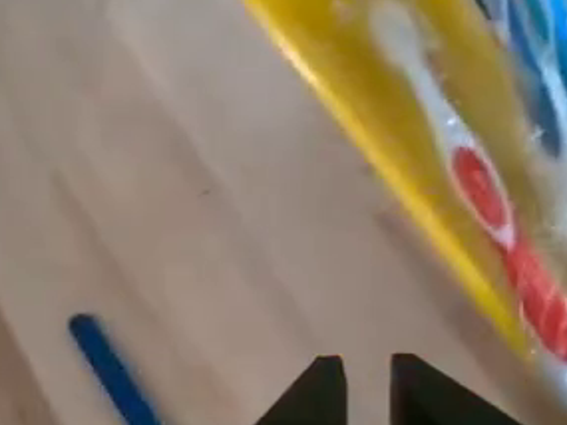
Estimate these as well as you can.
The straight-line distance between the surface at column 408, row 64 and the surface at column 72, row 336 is 19.1 cm.
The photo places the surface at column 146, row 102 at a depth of 29.0 cm.
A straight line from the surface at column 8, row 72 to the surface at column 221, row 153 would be 13.1 cm long.
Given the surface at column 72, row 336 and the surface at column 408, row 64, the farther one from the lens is the surface at column 72, row 336.
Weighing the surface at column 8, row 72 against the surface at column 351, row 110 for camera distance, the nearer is the surface at column 351, row 110.
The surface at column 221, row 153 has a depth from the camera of 27.2 cm.
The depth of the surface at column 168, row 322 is 27.7 cm.
